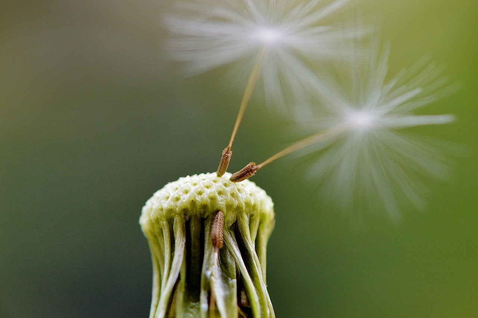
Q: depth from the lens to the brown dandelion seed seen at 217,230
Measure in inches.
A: 1.5 inches
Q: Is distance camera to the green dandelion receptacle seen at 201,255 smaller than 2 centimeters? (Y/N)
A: N
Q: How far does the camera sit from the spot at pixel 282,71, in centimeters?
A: 6.1 centimeters
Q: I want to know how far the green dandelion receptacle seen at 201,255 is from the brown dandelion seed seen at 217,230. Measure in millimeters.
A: 4 millimeters
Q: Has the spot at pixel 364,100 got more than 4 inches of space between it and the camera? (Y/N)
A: N
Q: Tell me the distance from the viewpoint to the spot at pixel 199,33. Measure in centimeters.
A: 6.2 centimeters
